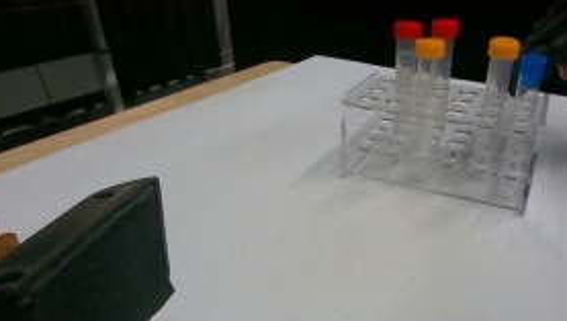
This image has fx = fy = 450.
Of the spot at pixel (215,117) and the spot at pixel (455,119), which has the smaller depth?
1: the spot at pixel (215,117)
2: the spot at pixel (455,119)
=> 2: the spot at pixel (455,119)
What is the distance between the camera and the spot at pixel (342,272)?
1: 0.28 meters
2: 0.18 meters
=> 1: 0.28 meters
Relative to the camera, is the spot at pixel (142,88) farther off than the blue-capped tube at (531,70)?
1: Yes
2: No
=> 1: Yes
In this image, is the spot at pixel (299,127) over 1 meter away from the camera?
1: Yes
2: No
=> 2: No
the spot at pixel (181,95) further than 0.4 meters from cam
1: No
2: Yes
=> 2: Yes
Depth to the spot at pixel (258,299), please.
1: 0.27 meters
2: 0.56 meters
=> 1: 0.27 meters
